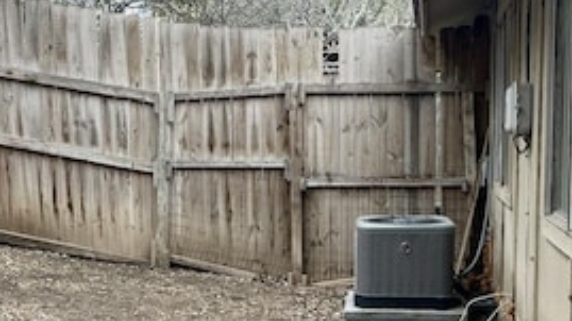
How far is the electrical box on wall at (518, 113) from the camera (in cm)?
510.9
